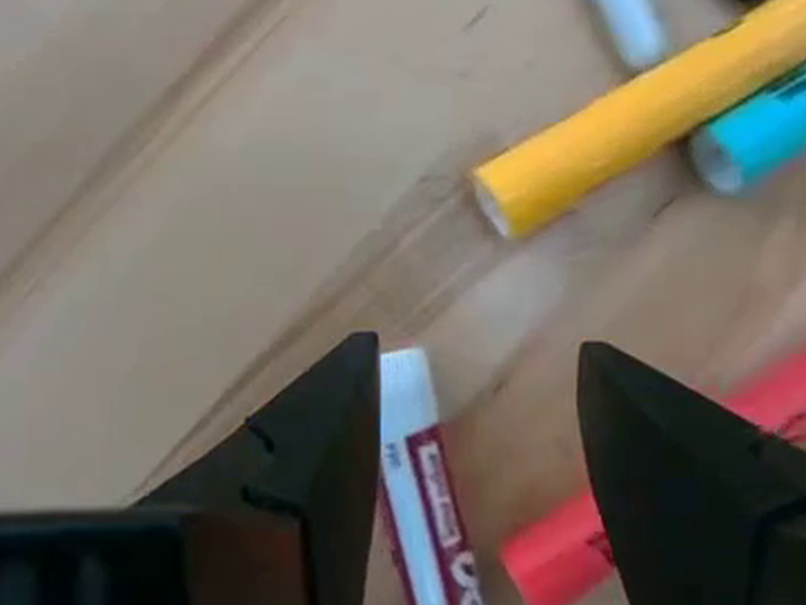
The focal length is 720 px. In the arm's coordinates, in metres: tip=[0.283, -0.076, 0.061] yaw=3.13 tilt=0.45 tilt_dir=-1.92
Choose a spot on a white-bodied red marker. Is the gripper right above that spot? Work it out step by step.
White-bodied red marker: pixel (426, 532)
Where the gripper would land: (429, 347)
Error right in the image ≈ -0.004 m
Error up in the image ≈ -0.036 m
Image right, in the arm's axes = (cos(yaw), sin(yaw)) = (cos(3.13), sin(3.13)) = (-1.000, 0.012)
Image up, in the arm's axes = (-sin(yaw), cos(yaw)) = (-0.012, -1.000)
Move = error right · image right + error up · image up = -0.004 · (-1.000, 0.012) + (-0.036) · (-0.012, -1.000) = (0.004, 0.036) m
New position = tip + move = (0.283, -0.076) + (0.004, 0.036) = (0.287, -0.040) m
Length of the move = √(0.004² + 0.036²) = 0.036 m
Lined up (within 0.02 m)? 0.036 ≥ 0.02, so no
